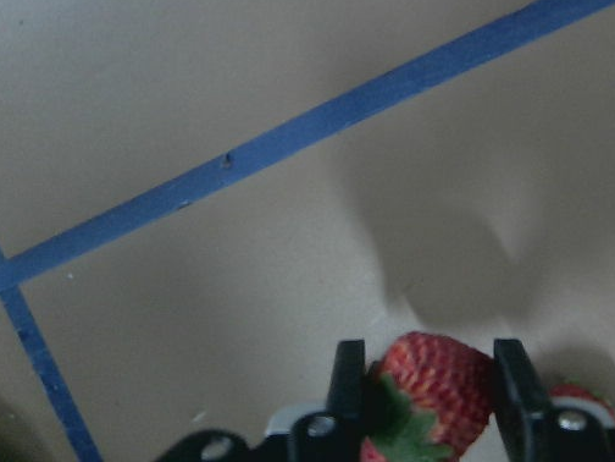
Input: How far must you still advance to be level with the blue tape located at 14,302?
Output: 0.043 meters
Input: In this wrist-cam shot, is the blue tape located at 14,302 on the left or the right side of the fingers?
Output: Left
